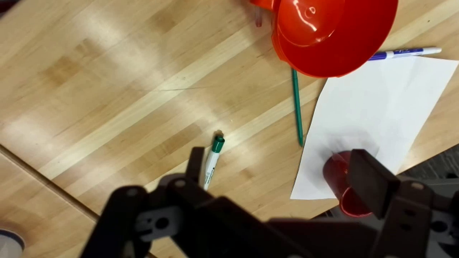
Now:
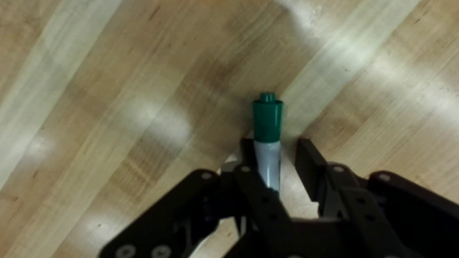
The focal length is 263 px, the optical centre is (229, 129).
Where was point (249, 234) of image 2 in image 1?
on the gripper
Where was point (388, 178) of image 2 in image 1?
on the gripper
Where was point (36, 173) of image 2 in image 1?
[121, 142]
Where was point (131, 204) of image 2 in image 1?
[156, 161]
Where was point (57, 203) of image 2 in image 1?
[126, 154]
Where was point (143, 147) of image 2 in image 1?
[169, 142]
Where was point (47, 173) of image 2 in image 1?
[126, 143]
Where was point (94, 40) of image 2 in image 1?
[163, 103]
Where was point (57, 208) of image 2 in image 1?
[125, 156]
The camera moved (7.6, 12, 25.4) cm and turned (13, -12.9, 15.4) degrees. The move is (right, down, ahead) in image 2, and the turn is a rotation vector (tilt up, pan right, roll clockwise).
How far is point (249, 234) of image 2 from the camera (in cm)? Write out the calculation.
Match in image 1: it moves with the camera, so can't triangulate
Depth by eye ~ 8.8 cm
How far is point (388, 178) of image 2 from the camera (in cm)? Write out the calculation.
Match in image 1: it moves with the camera, so can't triangulate
Depth by eye ~ 11.7 cm
